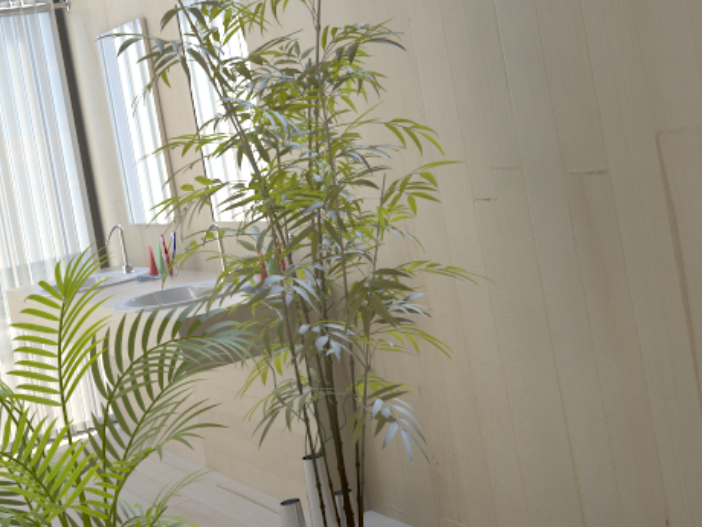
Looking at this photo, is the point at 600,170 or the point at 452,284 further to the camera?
the point at 452,284

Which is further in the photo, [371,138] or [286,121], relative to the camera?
[371,138]

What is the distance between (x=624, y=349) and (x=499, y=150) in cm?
63

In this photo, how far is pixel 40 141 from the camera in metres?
6.65

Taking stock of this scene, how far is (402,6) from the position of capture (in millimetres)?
3744

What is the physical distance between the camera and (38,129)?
21.8 ft

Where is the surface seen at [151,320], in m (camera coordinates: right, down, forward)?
(-0.45, 0.12, 3.18)

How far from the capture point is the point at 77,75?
6.76 meters

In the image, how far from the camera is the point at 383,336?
4286 mm

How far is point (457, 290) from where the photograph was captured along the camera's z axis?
3806mm

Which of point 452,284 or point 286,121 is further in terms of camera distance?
point 452,284

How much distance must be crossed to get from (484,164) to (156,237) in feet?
9.42

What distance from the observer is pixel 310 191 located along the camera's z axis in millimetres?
3365

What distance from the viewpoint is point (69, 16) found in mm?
6675

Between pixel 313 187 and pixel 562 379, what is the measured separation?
0.79 meters

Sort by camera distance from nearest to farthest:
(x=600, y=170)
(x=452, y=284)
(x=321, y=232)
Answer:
(x=600, y=170)
(x=321, y=232)
(x=452, y=284)

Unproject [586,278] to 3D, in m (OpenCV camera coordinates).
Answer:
(0.56, 0.04, 3.22)

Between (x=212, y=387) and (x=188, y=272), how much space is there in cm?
56

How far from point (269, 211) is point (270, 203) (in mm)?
137

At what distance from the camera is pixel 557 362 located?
3.42 meters

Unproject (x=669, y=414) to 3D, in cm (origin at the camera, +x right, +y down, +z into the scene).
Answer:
(72, 34, 305)

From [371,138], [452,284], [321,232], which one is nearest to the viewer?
[321,232]

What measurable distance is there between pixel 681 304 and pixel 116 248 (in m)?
4.23
